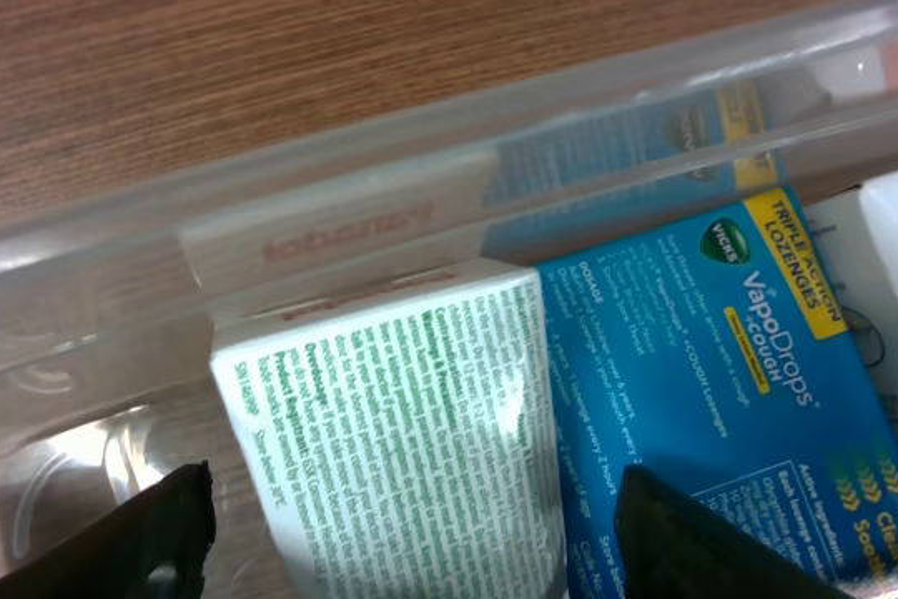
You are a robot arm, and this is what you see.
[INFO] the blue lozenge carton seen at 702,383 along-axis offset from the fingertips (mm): 21
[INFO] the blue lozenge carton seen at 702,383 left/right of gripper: right
